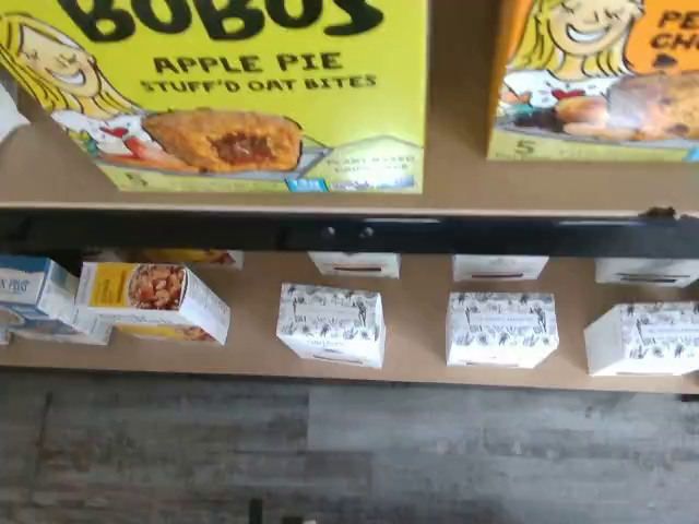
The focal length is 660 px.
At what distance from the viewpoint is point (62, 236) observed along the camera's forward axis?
0.385m

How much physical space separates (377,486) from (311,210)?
732 millimetres

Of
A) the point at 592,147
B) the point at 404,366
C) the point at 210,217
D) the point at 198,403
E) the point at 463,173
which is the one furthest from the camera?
the point at 198,403

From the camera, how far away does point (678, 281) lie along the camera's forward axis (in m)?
0.909

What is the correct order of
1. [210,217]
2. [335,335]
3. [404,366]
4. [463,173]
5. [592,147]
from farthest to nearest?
[404,366]
[335,335]
[210,217]
[463,173]
[592,147]

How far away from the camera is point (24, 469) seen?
1031mm

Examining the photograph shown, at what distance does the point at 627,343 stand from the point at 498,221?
49.4cm

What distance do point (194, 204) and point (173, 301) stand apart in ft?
1.599

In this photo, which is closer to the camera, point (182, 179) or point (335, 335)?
point (182, 179)

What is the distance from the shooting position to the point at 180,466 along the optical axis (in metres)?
1.009

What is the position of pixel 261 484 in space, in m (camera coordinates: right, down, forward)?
(-0.146, 0.315, 0.990)

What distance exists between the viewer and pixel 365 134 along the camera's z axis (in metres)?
0.270

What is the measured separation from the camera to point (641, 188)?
313 millimetres

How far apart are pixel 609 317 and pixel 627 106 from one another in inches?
23.04

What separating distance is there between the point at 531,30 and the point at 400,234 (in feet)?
0.461

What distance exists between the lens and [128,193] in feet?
1.108

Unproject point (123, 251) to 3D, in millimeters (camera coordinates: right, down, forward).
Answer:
(-340, -32, 957)

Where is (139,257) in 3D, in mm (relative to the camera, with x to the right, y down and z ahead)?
(-322, -25, 969)

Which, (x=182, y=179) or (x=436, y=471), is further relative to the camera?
(x=436, y=471)

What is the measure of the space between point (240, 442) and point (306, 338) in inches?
11.87

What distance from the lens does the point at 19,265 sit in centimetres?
82.8

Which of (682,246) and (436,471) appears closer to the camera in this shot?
(682,246)

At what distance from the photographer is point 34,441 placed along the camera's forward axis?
1042 mm
